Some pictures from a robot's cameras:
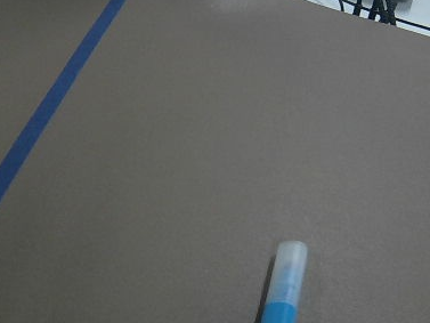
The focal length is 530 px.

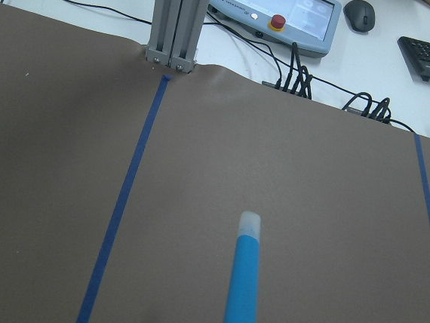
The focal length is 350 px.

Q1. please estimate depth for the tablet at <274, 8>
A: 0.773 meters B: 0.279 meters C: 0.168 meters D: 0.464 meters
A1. A

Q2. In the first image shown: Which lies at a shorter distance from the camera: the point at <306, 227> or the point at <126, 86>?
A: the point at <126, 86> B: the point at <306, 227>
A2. B

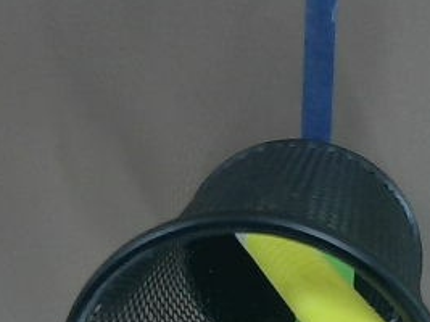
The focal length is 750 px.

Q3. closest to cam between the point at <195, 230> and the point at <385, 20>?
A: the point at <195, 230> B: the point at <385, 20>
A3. A

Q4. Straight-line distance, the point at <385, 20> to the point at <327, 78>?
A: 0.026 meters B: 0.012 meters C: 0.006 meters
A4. A

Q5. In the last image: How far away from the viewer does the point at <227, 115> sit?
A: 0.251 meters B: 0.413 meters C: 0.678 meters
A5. A

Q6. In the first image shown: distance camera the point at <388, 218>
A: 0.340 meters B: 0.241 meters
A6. A

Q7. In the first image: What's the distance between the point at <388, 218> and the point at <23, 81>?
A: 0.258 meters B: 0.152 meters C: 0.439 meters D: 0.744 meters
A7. A

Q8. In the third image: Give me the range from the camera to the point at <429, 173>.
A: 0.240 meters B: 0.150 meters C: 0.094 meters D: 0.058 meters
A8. A

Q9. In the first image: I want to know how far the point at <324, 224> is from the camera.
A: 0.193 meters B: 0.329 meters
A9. B

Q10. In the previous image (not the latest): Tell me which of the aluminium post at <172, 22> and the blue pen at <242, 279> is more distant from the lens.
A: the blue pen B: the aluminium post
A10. B

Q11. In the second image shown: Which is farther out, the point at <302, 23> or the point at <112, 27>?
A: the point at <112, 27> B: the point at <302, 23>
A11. B

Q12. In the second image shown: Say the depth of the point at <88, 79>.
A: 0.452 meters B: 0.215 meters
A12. A

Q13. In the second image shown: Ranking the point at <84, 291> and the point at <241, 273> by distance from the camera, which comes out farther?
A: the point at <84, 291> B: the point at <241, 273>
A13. A

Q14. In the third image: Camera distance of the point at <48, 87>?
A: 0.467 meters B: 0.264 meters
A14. B

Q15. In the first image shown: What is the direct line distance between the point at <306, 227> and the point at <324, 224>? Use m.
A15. 0.013 meters

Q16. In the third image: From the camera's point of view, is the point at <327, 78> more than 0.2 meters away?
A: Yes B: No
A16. A

